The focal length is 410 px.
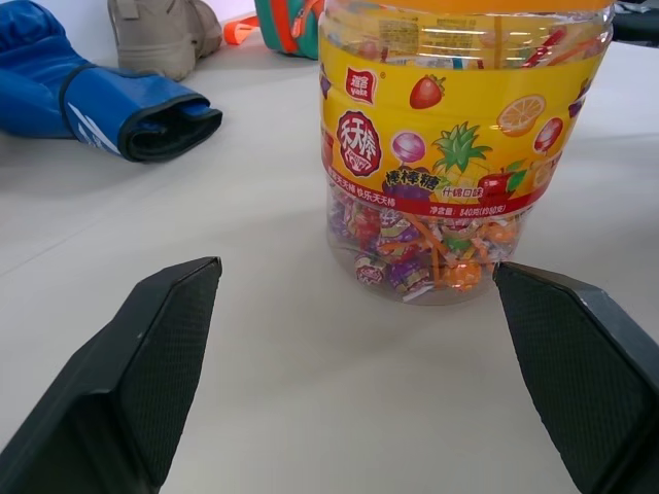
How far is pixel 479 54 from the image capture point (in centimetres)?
13.4

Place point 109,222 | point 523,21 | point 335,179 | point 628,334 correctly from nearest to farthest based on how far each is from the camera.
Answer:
1. point 628,334
2. point 523,21
3. point 335,179
4. point 109,222

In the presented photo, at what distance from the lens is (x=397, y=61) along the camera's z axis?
5.59 inches

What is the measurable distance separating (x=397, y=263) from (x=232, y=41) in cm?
54.0

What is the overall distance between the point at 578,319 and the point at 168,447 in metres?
0.075

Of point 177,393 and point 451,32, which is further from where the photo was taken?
point 451,32

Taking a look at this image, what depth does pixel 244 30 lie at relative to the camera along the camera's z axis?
61.1 centimetres

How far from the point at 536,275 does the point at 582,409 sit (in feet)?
0.091

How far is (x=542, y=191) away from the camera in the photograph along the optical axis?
17.9cm

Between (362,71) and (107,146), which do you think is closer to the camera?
(362,71)

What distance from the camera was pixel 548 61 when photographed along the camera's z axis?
0.444 ft

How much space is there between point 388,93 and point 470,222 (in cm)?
6.6

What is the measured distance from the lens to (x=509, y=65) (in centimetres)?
13.6

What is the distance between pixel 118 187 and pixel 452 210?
0.255 metres

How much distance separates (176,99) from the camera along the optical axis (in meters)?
0.351

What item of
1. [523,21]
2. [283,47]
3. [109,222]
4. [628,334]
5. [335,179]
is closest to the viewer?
[628,334]

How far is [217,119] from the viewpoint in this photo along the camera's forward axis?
0.385 metres

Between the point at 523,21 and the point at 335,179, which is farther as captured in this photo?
the point at 335,179

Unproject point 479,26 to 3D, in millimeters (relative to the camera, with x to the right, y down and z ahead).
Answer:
(49, -73, 131)

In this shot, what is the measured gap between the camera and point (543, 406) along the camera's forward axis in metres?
0.080

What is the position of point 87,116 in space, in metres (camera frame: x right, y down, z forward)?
(-0.200, -0.109, 0.332)

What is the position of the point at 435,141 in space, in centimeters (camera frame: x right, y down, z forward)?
(4.0, -4.0, 15.2)

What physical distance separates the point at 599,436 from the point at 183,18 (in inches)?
22.66
